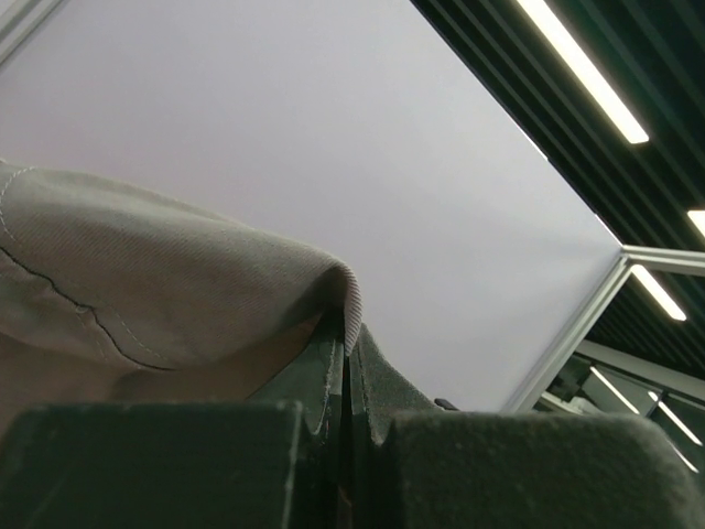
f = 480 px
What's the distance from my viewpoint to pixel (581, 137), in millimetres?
About 2680 millimetres.
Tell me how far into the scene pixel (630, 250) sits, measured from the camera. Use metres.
0.964 metres, roughly.
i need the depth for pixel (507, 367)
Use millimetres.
Roughly 930 millimetres from the viewpoint.
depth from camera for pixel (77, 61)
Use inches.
Around 25.8 inches.
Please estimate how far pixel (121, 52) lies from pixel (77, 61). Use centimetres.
Around 6.0 centimetres, point to point.
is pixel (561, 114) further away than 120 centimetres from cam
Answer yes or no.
Yes
